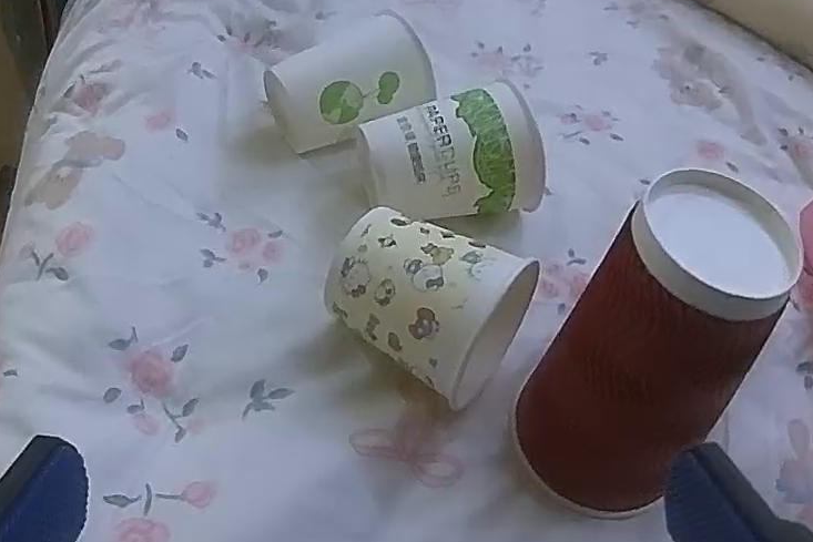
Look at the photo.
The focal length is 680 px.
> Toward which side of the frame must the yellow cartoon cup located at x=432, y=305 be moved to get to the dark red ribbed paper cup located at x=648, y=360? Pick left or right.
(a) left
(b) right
(b)
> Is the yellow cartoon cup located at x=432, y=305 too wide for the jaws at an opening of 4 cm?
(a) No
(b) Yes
(b)
